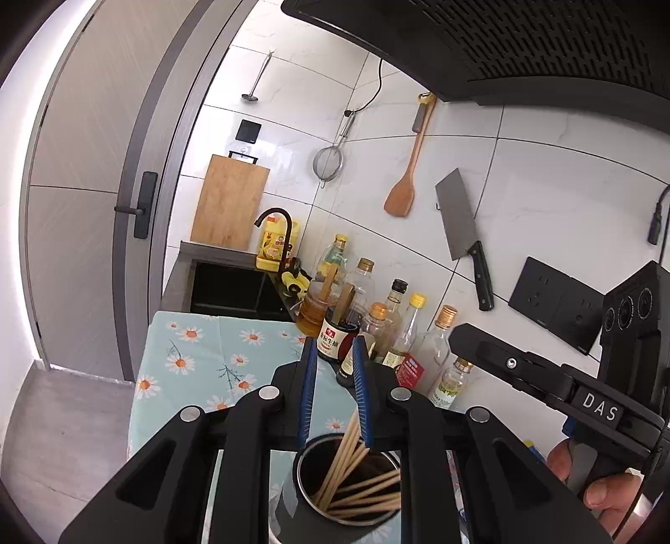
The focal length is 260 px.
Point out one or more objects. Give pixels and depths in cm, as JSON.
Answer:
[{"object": "holder", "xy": [348, 481], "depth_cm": 21.6}, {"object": "daisy-print cloth", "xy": [197, 360], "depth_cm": 45.0}]

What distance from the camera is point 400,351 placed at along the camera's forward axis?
19.32 inches

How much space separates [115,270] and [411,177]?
1.222m

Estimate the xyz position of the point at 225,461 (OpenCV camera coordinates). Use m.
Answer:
(-0.028, 0.046, 0.049)

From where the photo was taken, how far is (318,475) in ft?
0.696

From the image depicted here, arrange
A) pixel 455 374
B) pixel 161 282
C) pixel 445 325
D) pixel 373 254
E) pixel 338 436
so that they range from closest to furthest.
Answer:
pixel 338 436 < pixel 455 374 < pixel 445 325 < pixel 373 254 < pixel 161 282

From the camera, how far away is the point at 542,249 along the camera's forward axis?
1.051ft

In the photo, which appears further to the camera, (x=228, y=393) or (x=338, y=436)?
(x=228, y=393)

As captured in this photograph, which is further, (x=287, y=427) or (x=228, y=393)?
(x=228, y=393)

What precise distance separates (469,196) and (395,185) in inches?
9.16

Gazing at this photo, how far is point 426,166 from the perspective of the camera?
566mm

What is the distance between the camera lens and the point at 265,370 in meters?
0.507

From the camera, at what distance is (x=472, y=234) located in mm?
430

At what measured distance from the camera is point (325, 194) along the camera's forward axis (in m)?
1.029

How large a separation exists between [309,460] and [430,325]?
38.4 centimetres

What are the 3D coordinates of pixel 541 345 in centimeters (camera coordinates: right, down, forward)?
(32.1, 10.2, 30.2)

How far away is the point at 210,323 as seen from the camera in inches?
22.98

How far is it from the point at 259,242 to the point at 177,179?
1.504ft
